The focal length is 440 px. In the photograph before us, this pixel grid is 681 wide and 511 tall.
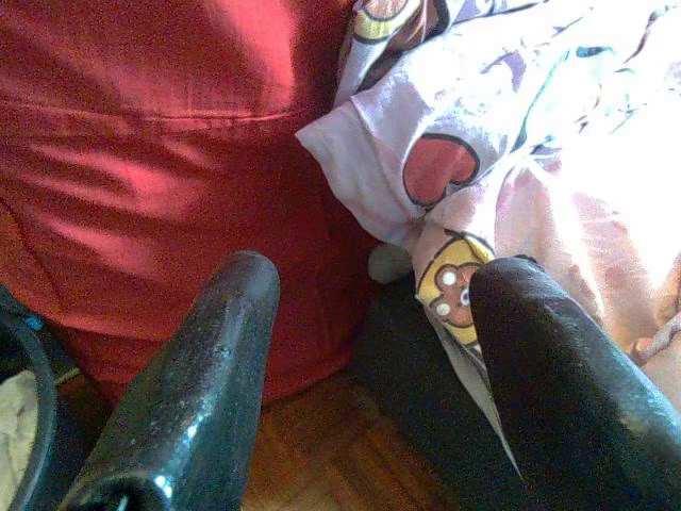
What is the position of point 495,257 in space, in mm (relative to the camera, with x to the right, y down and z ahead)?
(114, 3, 315)

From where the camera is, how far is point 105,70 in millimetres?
232

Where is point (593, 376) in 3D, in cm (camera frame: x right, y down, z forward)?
(3.7, 1.8, 6.1)

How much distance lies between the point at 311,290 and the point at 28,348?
0.28 metres

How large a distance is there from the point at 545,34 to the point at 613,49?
0.08 m

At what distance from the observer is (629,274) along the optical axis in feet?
0.93

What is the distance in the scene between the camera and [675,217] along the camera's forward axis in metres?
0.30

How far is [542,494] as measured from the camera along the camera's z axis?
6.9 cm

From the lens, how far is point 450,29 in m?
0.34

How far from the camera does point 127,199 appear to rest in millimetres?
314

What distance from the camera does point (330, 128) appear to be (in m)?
0.32

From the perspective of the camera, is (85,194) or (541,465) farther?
(85,194)

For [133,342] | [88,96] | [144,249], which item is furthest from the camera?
[133,342]

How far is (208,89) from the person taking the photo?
10.70 inches

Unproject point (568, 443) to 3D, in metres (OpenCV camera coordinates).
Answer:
(0.034, 0.028, 0.063)

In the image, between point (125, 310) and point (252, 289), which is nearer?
point (252, 289)

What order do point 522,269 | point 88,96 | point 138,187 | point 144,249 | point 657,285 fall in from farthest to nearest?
1. point 144,249
2. point 138,187
3. point 657,285
4. point 88,96
5. point 522,269

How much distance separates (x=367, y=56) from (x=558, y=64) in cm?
15.7

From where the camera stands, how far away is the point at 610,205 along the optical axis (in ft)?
1.02

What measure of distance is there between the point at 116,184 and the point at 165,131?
0.06 meters

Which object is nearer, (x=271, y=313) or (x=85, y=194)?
(x=271, y=313)

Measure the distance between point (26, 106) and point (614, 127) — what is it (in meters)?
0.43

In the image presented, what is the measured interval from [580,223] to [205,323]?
1.021 feet
